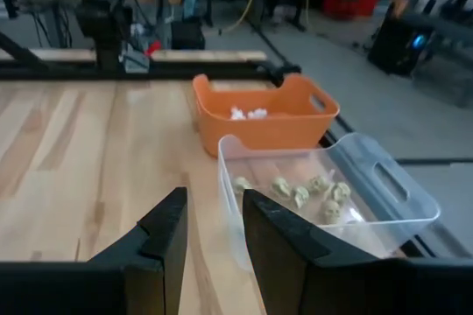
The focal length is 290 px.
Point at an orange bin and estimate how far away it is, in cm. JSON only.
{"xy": [302, 108], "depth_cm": 49.0}
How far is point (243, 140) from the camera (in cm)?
40.5
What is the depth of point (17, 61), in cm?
60.9
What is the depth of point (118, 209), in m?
0.344
